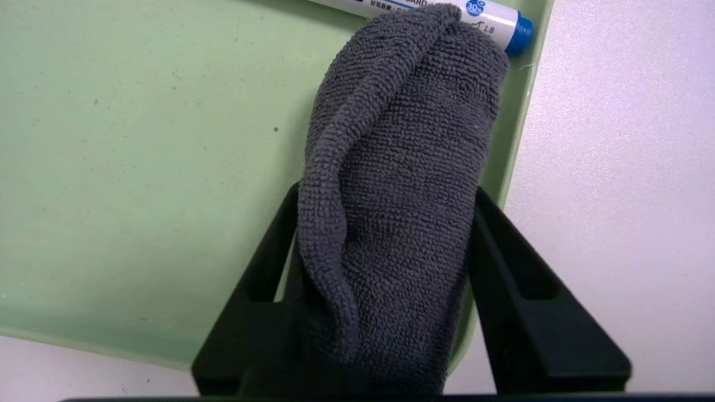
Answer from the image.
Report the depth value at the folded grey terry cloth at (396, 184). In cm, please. 9.3 cm.
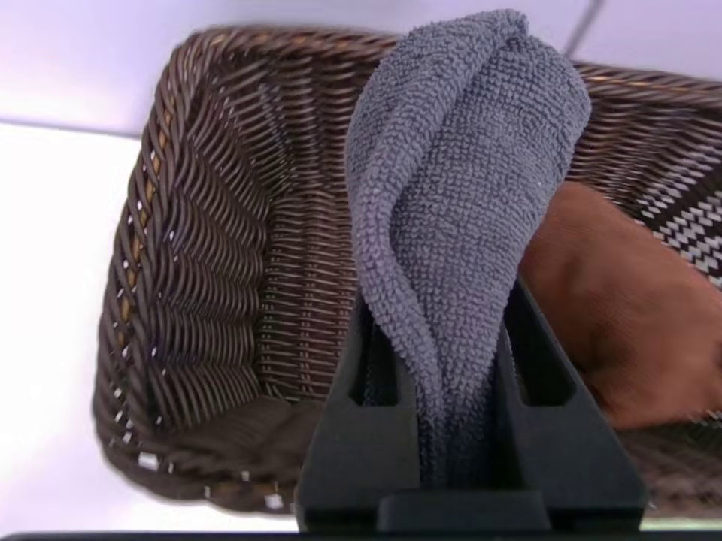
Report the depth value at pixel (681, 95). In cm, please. 23.6 cm.
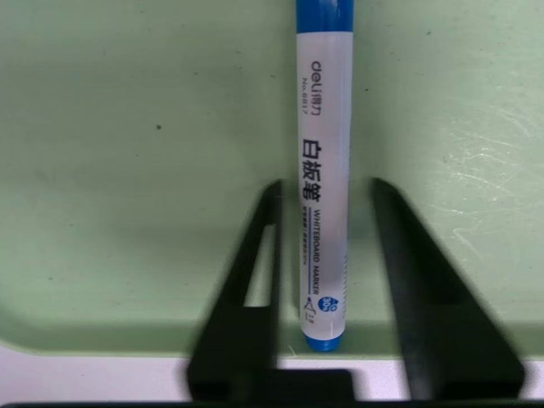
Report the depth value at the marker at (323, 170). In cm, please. 10.6 cm.
